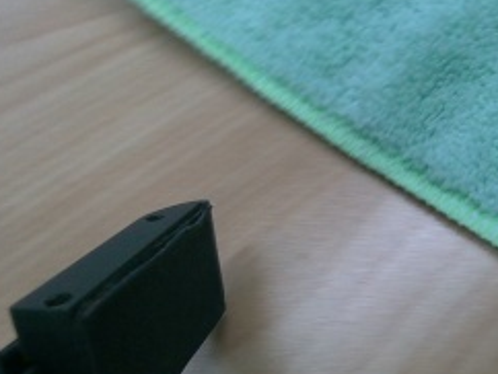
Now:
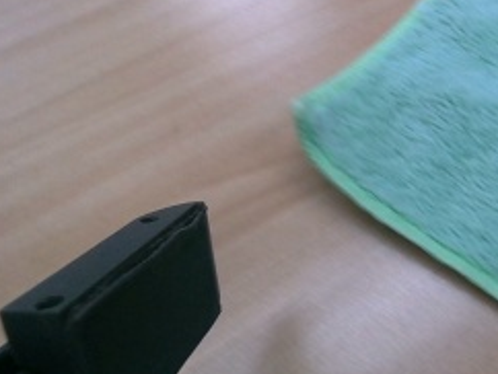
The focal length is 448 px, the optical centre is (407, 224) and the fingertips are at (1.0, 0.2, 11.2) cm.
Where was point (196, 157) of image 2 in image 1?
[12, 12]
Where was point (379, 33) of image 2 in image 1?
out of view
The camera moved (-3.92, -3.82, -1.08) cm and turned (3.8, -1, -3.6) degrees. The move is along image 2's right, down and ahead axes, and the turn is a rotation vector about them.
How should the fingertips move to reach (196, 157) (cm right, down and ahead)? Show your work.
Same point in image 1: (12, 12)
Lens distortion: small
Corrected for the turn = (12, 12) rotated by (-3.8, 1, 3.6) degrees = (50, 27)
Shift in x = 50 - 196 = -146 px
Pixels from centre = 50 - 407 = -357 px
Depth = (focal length * move right - pixels from centre * move ahead) / shift = (448 * (-3.92) - (-357) * (-1.08)) / (-146) = (-1756.16 - 385.56) / (-146) = -2141.72 / (-146) = 14.7 cm
Right of the camera = (x - centre x) * depth / focal length = (196 - 407) * 14.7 / 448 = -6.9 cm
Down from the camera = (y - centre y) * depth / focal length = (157 - 224) * 14.7 / 448 = -2.2 cm
From the fingertips = (right, down, depth) - fingertips = (-6.9, -2.2, 14.7) - (1.0, 0.2, 11.2) = (-7.9, -2.4, 3.5) cm
Would the fingertips close on that exact spot? no
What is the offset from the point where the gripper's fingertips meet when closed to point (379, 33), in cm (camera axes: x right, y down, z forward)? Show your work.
Same point in image 1: out of view, so can't triangulate
Estimated depth ~ 17.0 cm
Right of the camera = (x - centre x) * depth / focal length = (379 - 407) * 17.0 / 448 = -1.1 cm
Down from the camera = (y - centre y) * depth / focal length = (33 - 224) * 17.0 / 448 = -7.2 cm
From the fingertips = (right, down, depth) - fingertips = (-1.1, -7.2, 17.0) - (1.0, 0.2, 11.2) = (-2.1, -7.4, 5.8) cm
Would the fingertips close on that exact spot? no
